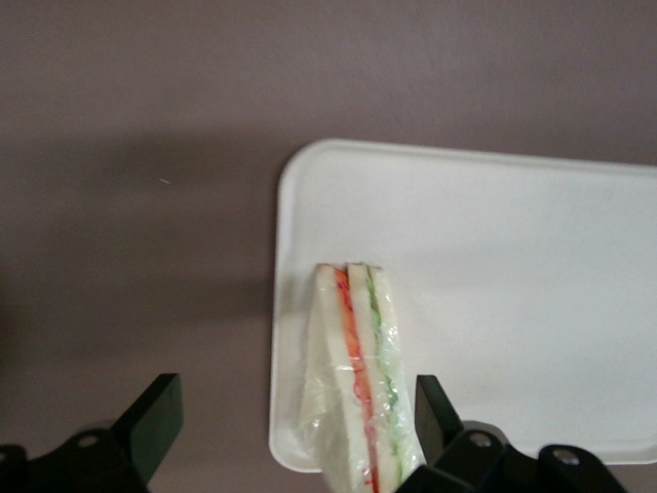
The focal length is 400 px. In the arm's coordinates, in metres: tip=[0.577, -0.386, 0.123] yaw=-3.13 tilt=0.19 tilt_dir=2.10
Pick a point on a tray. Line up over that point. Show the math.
Tray: pixel (512, 267)
Going straight down, the gripper lands at: (296, 273)
Gap right in the picture ≈ 0.160 m
Gap up in the picture ≈ -0.006 m
Picture right, in the arm's axes = (cos(yaw), sin(yaw)) = (cos(-3.13), sin(-3.13)) = (-1.000, -0.012)
Picture up, in the arm's axes = (-sin(yaw), cos(yaw)) = (0.012, -1.000)
Move = gap right · picture right + gap up · picture up = 0.160 · (-1.000, -0.012) + (-0.006) · (0.012, -1.000) = (-0.160, 0.004) m
Goal = tip + move = (0.577, -0.386) + (-0.160, 0.004) = (0.417, -0.382) m
Distance to move = √((-0.160)² + 0.004²) = 0.160 m
Lined up to begin with (within 0.02 m)? 0.160 ≥ 0.02, so no
